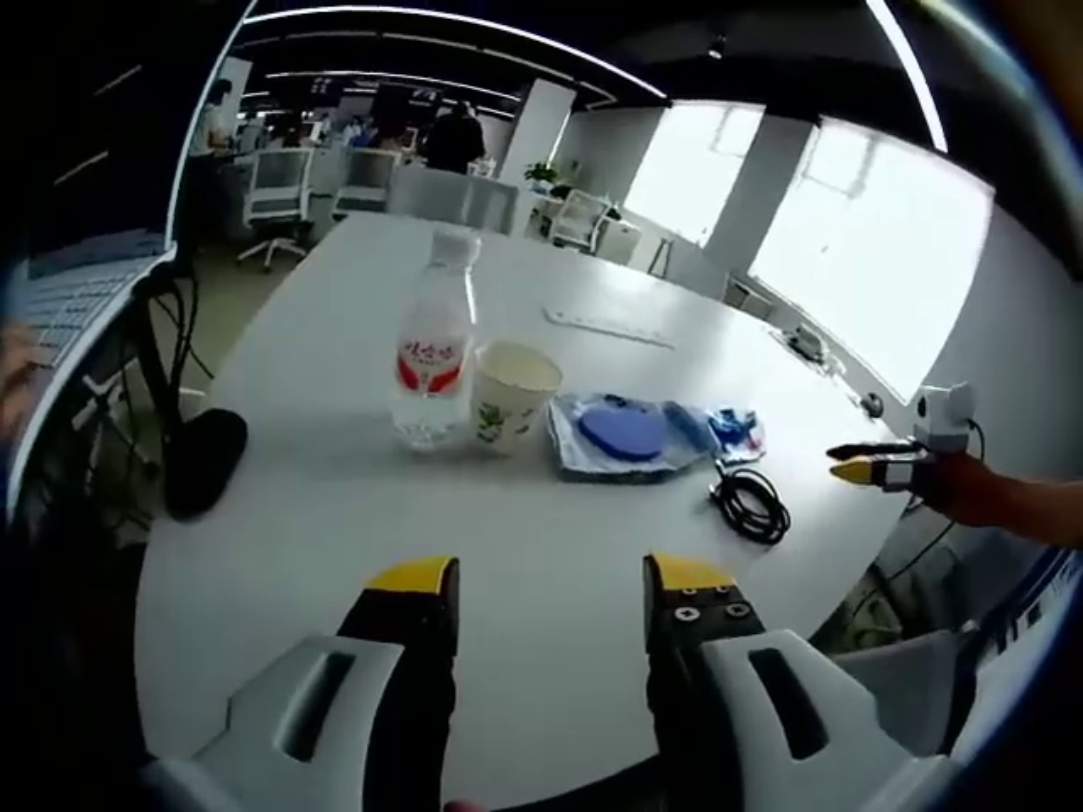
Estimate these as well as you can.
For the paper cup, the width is 6.0 centimeters.
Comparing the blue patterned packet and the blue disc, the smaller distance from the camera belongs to the blue disc.
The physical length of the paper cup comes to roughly 9.2 centimeters.
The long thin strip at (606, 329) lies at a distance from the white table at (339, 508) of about 54.1 centimeters.
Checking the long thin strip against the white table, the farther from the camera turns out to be the long thin strip.
